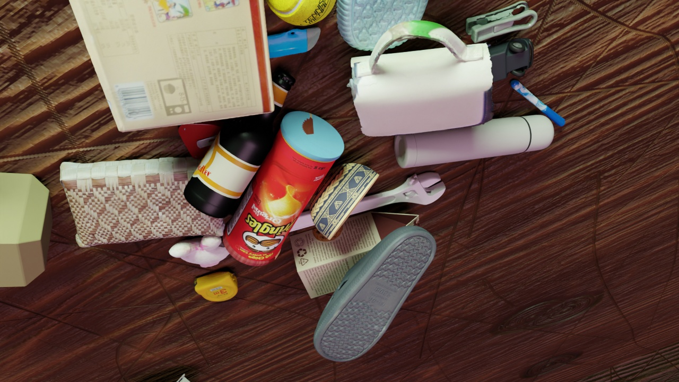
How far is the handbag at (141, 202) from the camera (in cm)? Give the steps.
Opposite edges: (75, 237), (224, 224)
Actual size across the view: about 19.0 cm
Apparent size = sqrt((224 - 75)^2 + (237 - 224)^2) = 150 px
Focal length: about 490 px
Depth = focal length * actual size / apparent size = 490 * 19.0 / 150 = 62.1 cm
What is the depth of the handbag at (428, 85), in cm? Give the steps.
Opposite edges: (348, 84), (492, 84)
Actual size across the view: about 15.1 cm
Apparent size = 492 - 348 = 144 px
Depth = focal length * actual size / apparent size = 490 * 15.1 / 144 = 51.4 cm
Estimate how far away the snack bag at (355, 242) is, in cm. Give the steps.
Opposite edges: (294, 261), (418, 223)
Actual size across the view: about 21.4 cm
Apparent size = sqrt((418 - 294)^2 + (261 - 223)^2) = 130 px
Depth = focal length * actual size / apparent size = 490 * 21.4 / 130 = 80.7 cm
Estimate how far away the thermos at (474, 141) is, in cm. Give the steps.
Opposite edges: (394, 150), (554, 129)
Actual size across the view: about 22.4 cm
Apparent size = sqrt((554 - 394)^2 + (150 - 129)^2) = 161 px
Depth = focal length * actual size / apparent size = 490 * 22.4 / 161 = 68.2 cm
